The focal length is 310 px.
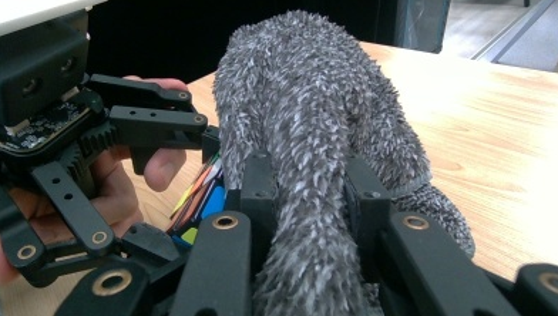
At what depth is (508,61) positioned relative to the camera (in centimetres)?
139.7

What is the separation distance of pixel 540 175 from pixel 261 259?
298mm

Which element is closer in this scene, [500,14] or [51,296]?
[51,296]

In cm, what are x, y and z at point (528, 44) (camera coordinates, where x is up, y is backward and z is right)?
(55.8, -151.5, 123.0)

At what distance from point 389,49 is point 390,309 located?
0.531 metres

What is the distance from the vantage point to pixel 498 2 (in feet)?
8.581

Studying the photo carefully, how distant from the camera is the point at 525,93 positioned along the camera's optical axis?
36.8 centimetres

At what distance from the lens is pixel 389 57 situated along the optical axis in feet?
1.627

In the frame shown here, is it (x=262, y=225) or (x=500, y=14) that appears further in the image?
(x=500, y=14)

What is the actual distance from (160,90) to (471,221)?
243mm

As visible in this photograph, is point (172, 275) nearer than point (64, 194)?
Yes

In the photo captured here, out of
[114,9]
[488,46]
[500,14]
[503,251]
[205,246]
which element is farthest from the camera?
[500,14]

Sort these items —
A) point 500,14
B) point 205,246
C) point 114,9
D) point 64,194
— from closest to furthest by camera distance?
point 205,246 < point 64,194 < point 114,9 < point 500,14

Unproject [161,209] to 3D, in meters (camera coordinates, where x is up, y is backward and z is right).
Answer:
(-0.050, -0.295, -0.112)

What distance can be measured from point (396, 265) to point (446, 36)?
2569 mm

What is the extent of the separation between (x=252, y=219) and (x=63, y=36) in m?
0.126

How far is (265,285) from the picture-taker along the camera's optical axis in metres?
0.070

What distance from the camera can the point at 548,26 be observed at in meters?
1.655

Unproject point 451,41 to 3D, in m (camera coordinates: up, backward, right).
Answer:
(0.792, -2.096, 1.179)

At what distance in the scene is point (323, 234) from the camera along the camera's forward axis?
73 millimetres

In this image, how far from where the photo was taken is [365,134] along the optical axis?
0.109 meters

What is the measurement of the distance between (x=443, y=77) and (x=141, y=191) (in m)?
0.408

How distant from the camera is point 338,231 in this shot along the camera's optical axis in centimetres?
7.5
